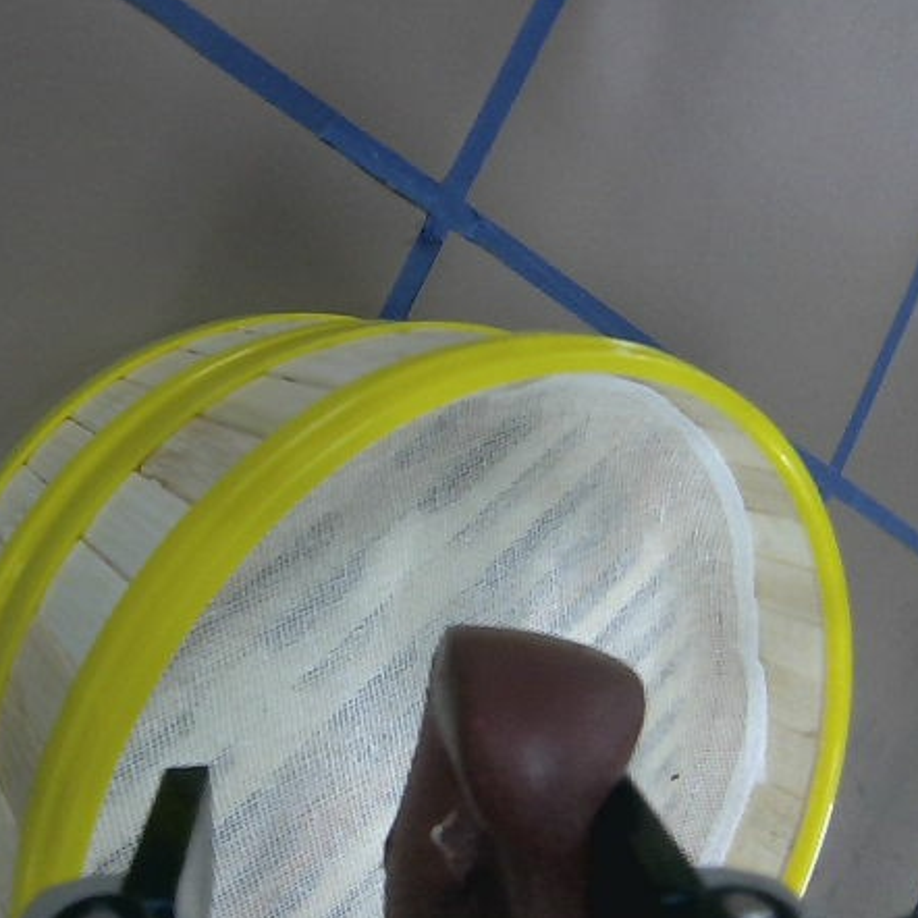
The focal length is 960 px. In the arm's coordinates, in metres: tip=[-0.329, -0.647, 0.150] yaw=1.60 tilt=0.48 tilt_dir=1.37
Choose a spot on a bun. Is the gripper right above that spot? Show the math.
Bun: pixel (530, 788)
Going straight down, the gripper lands at: (391, 813)
Offset right in the picture ≈ 0.009 m
Offset up in the picture ≈ 0.015 m
Picture right, in the arm's axes = (cos(yaw), sin(yaw)) = (cos(1.60), sin(1.60)) = (-0.029, 1.000)
Picture up, in the arm's axes = (-sin(yaw), cos(yaw)) = (-1.000, -0.029)
Move = offset right × picture right + offset up × picture up = 0.009 × (-0.029, 1.000) + 0.015 × (-1.000, -0.029) = (-0.015, 0.009) m
Goal = tip + move = (-0.329, -0.647) + (-0.015, 0.009) = (-0.344, -0.638) m
Length of the move = √((-0.015)² + 0.009²) = 0.017 m
Lined up (within 0.02 m)? 0.017 < 0.02, so yes
